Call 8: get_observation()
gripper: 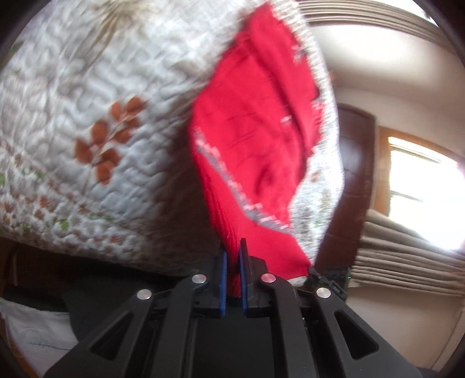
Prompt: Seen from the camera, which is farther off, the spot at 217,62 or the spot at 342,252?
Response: The spot at 342,252

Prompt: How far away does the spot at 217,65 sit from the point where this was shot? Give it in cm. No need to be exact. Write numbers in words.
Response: Twenty centimetres

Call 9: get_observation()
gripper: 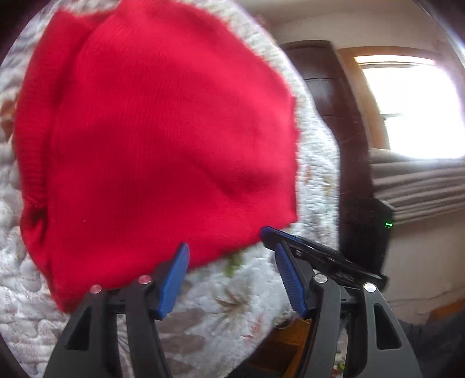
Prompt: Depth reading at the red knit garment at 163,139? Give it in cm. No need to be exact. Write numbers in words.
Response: Eleven centimetres

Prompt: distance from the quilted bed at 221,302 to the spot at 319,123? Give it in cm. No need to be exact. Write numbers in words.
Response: Seventy centimetres

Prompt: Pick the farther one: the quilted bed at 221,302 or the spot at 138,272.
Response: The quilted bed at 221,302

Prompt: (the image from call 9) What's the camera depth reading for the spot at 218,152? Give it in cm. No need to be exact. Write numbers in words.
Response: Sixteen centimetres

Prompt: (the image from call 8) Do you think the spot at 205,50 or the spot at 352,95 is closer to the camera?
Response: The spot at 205,50

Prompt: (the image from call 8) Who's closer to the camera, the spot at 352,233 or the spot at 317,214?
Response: The spot at 317,214

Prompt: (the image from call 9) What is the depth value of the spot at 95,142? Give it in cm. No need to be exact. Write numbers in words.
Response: Eight centimetres

